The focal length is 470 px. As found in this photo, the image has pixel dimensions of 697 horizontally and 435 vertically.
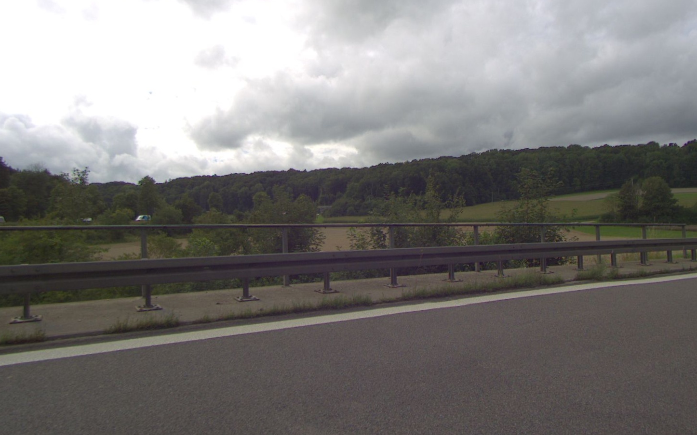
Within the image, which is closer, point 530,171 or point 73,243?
point 530,171

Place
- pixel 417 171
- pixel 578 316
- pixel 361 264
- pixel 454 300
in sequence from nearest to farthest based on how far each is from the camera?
pixel 578 316 → pixel 454 300 → pixel 361 264 → pixel 417 171

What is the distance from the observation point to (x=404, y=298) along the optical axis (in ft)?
23.3

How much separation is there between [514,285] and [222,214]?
16433 millimetres

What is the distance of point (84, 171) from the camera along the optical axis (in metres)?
30.6

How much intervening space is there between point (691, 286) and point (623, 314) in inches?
131

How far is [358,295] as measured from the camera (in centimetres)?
683

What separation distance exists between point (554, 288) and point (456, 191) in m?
8.42

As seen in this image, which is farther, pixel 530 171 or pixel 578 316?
pixel 530 171

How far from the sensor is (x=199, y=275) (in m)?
6.07

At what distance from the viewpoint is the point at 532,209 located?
1533 centimetres

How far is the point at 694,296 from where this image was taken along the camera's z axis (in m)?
7.90

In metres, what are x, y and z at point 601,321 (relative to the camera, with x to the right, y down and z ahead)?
(3.17, 1.25, 6.09)

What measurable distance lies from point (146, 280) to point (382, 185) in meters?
10.3

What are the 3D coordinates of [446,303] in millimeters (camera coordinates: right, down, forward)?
(1393, 1180, 6842)

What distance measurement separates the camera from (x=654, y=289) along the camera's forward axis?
831 centimetres

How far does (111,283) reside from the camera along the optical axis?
18.1 feet

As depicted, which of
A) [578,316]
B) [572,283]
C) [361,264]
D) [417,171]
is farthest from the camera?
[417,171]

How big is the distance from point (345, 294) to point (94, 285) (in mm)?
3301

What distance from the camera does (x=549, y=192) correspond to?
1520 cm

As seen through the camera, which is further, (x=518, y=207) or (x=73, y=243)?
(x=73, y=243)

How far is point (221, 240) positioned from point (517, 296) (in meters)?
14.8

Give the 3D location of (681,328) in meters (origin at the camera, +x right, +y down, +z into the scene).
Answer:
(3.97, 1.27, 5.83)
